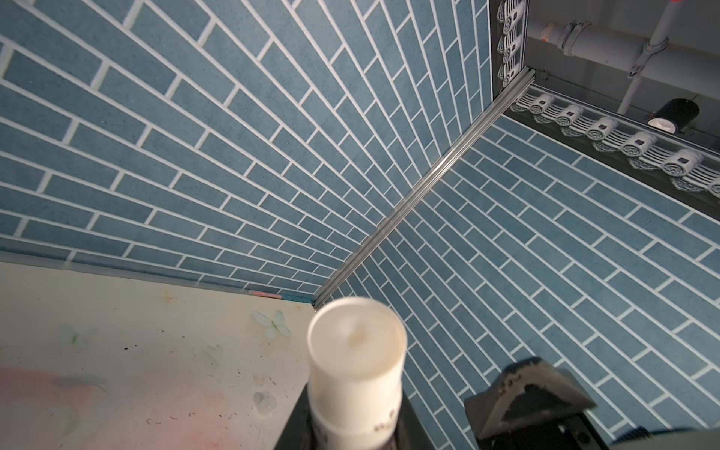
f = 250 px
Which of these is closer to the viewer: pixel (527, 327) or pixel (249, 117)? pixel (249, 117)
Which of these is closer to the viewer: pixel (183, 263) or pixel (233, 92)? pixel (233, 92)
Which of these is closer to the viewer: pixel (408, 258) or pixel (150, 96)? pixel (150, 96)
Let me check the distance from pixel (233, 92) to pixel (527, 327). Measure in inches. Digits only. 29.9
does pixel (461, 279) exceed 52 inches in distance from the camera no
